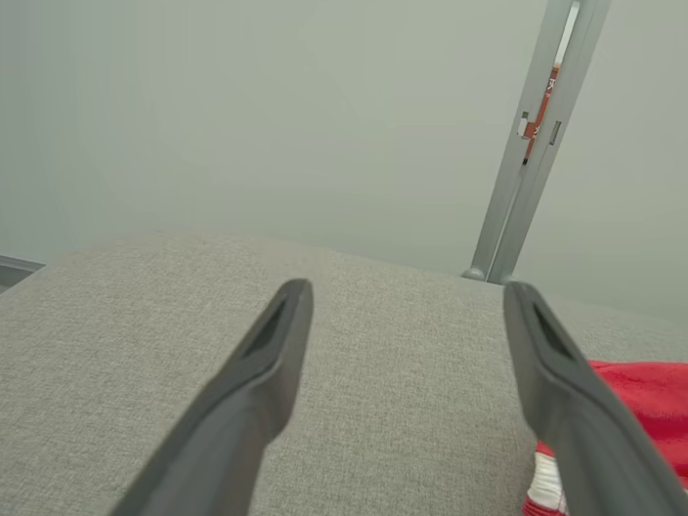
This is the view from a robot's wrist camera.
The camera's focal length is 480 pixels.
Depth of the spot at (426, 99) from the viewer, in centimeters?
~70cm.
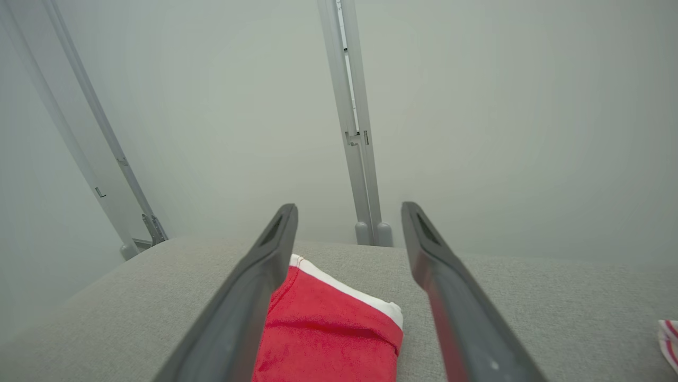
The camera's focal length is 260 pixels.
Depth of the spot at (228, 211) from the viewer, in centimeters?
~98cm.
